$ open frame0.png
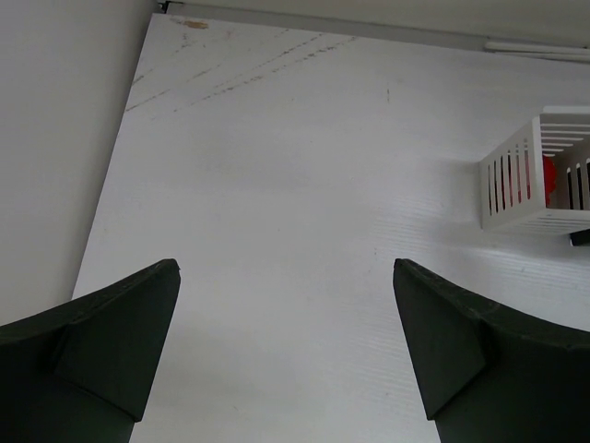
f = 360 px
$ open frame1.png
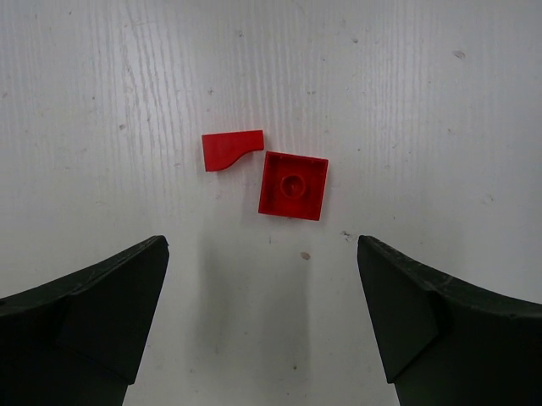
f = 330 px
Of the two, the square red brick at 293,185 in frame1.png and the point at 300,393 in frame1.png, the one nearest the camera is the square red brick at 293,185 in frame1.png.
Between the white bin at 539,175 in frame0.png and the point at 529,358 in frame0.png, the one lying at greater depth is the white bin at 539,175 in frame0.png.
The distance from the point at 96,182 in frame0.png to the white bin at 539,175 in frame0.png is 430 millimeters.
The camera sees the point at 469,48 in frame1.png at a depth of 182 millimeters.
